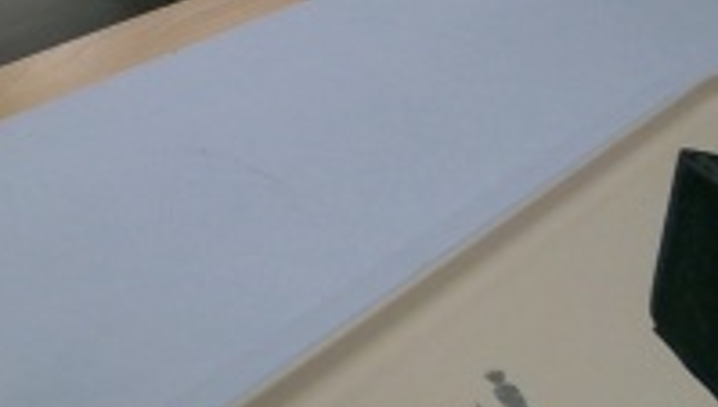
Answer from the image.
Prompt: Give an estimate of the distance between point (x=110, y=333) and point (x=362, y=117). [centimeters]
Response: About 18 cm.

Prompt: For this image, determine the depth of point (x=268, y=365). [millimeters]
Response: About 273 mm.

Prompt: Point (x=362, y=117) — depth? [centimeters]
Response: About 40 cm.

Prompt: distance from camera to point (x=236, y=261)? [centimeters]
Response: About 31 cm.

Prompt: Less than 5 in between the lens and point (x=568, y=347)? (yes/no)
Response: No.

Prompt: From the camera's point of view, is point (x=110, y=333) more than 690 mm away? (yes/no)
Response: No.

